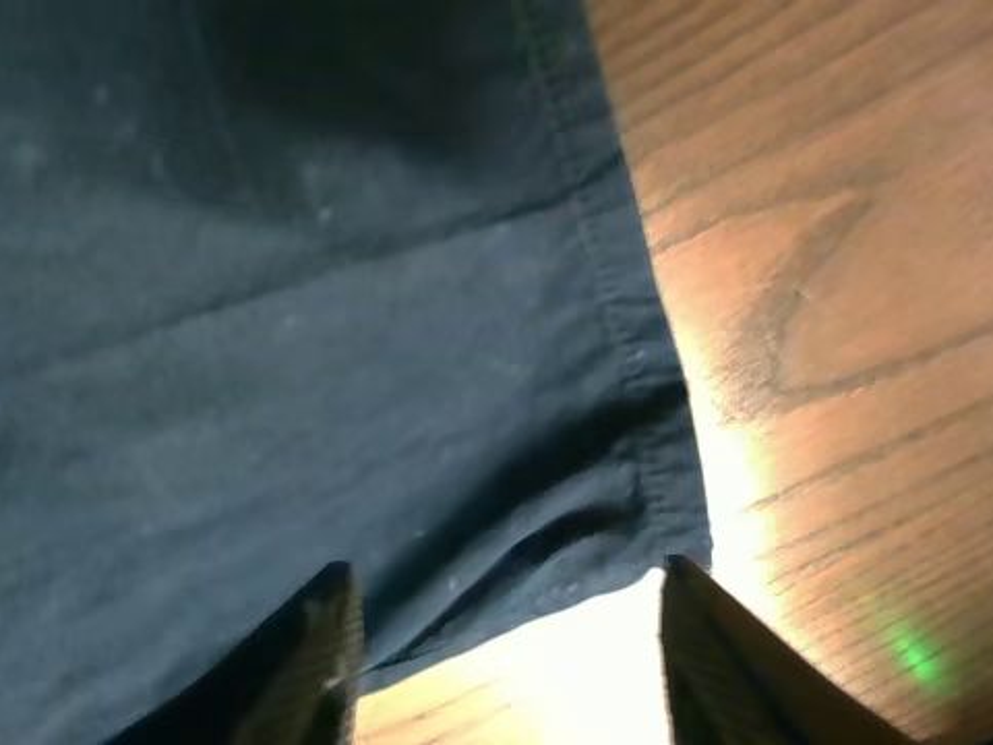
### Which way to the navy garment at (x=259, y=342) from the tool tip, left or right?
left

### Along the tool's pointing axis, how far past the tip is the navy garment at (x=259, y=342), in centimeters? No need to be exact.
7 cm

